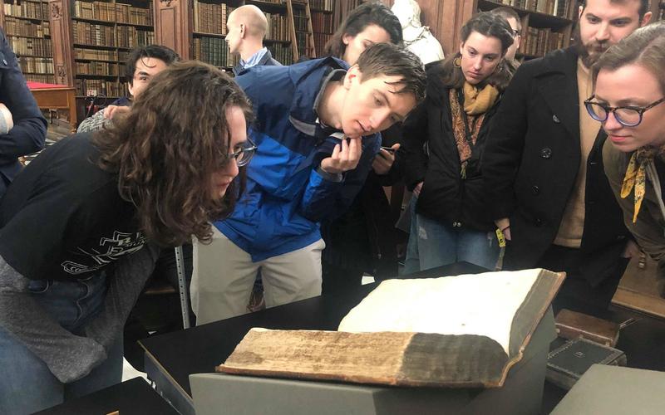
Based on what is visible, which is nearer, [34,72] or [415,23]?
[415,23]

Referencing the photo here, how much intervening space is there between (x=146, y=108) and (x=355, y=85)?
2.12ft

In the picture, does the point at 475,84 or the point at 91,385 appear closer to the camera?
the point at 91,385

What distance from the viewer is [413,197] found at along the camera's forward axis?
83.9 inches

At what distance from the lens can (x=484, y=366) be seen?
458mm

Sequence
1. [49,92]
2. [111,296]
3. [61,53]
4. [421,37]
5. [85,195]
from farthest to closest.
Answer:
[61,53]
[49,92]
[421,37]
[111,296]
[85,195]

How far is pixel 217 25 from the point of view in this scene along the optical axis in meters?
5.59

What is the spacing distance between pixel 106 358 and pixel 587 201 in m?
1.31

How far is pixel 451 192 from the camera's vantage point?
1.83 metres

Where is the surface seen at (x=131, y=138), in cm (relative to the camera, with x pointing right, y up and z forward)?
(-32, 11, 84)

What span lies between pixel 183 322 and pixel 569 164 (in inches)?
59.1

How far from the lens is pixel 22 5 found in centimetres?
752

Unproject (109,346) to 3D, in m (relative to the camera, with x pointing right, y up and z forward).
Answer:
(-0.47, -0.29, 1.09)

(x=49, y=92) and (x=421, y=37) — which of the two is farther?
(x=49, y=92)

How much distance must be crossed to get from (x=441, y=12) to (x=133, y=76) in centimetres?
194

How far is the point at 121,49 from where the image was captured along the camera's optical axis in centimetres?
707

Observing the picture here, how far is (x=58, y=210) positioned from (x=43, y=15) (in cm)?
833

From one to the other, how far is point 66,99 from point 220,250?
4.58m

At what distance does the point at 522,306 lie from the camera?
23.3 inches

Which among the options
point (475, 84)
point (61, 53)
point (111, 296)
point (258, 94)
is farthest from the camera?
point (61, 53)

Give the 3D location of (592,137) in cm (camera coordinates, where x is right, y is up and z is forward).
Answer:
(76, 21, 152)

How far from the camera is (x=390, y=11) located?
81.5 inches

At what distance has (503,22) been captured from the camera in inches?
70.4
